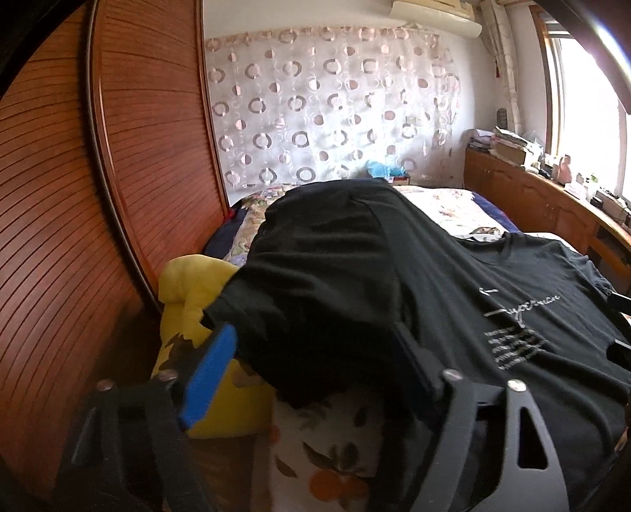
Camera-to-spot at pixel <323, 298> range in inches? Approximately 6.2 inches.
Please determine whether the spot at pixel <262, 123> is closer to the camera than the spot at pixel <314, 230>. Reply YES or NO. NO
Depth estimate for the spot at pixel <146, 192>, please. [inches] I'd estimate 21.1 inches.
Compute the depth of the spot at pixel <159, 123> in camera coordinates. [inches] Looks like 21.7 inches.
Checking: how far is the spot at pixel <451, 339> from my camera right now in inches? Its depth is about 6.7 inches.
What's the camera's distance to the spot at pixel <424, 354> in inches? 3.2 inches, roughly.
